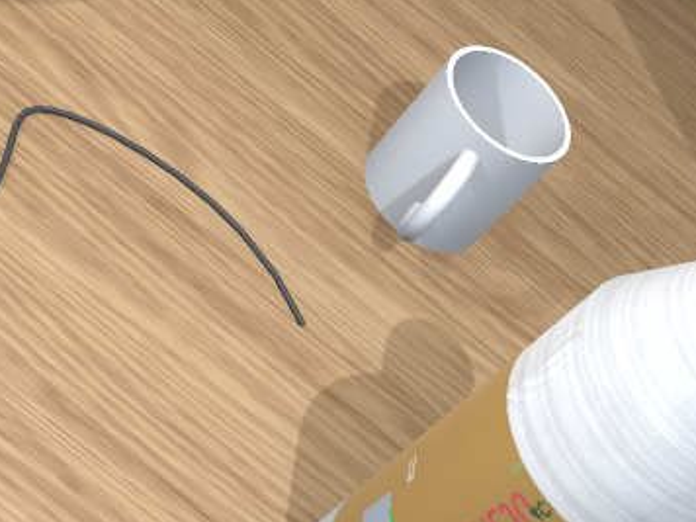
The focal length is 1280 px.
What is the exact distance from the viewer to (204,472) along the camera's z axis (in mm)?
499

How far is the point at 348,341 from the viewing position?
0.576 m

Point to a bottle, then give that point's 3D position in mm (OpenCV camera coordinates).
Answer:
(640, 425), at (77, 43, 345)

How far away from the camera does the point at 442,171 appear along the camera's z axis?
60.1 cm

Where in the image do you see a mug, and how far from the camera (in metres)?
[466, 151], 0.586 metres

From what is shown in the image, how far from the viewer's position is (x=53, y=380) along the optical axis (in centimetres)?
48.7

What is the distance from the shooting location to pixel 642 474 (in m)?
0.348

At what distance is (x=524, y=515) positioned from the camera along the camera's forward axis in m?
0.379
